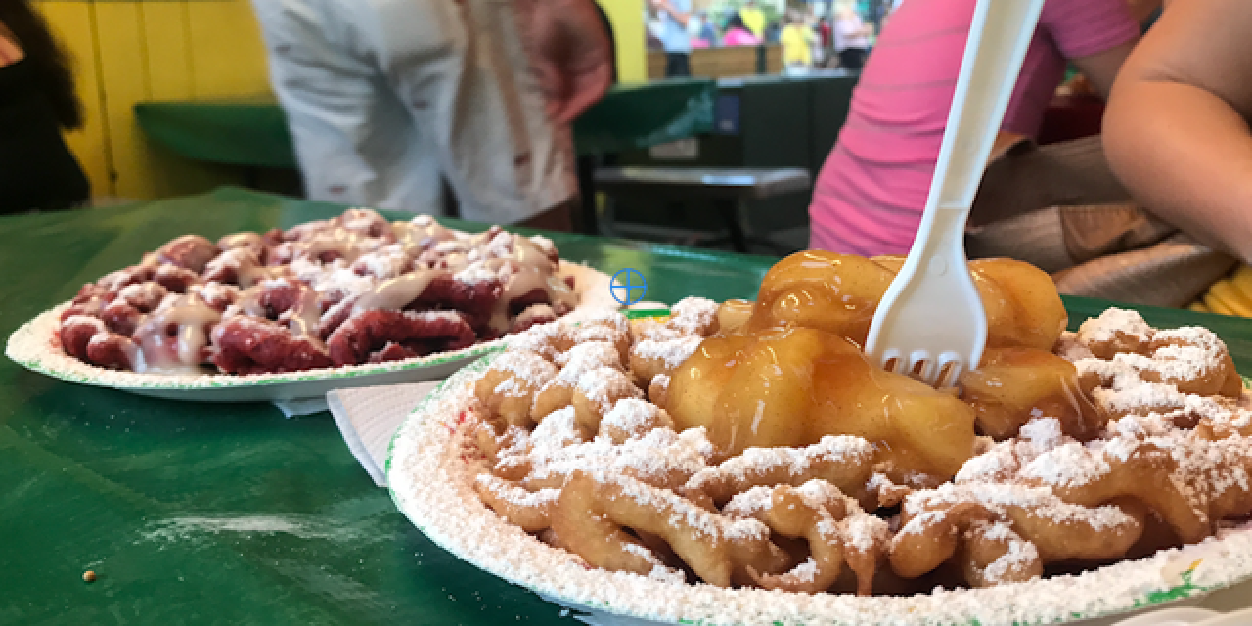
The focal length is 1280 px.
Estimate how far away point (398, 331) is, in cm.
47.2
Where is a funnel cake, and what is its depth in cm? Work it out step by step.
Position in the image: (313, 296)
Opposite edges: (59, 327), (568, 280)
Size in the image = sqrt((568 - 59)^2 + (327 - 280)^2) = 511 px
True size ≈ 19.5 cm
Depth = focal length * true size / size in the image = 1280 * 19.5 / 511 = 48.8 cm
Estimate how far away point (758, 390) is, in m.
0.37
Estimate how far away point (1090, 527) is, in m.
0.35
